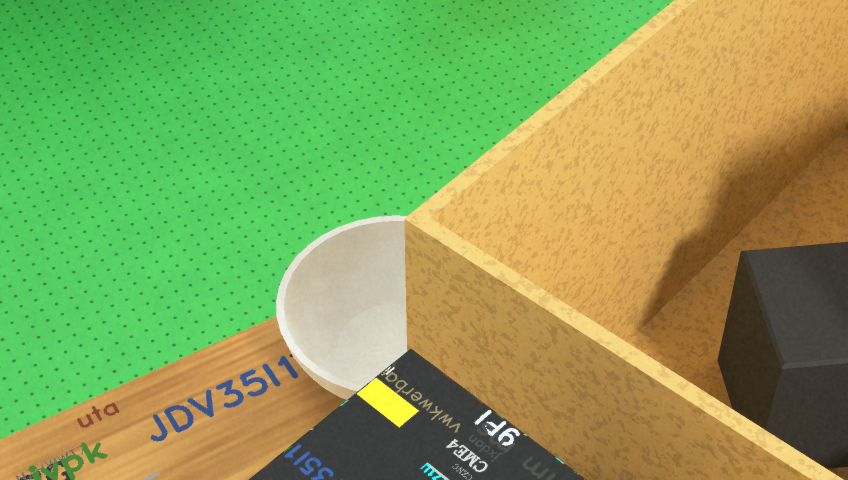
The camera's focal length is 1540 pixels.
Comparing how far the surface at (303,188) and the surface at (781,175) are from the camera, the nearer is the surface at (781,175).
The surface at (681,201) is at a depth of 59 cm.
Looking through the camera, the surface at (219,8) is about 193 cm away.
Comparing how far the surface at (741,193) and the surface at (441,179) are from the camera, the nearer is the surface at (741,193).
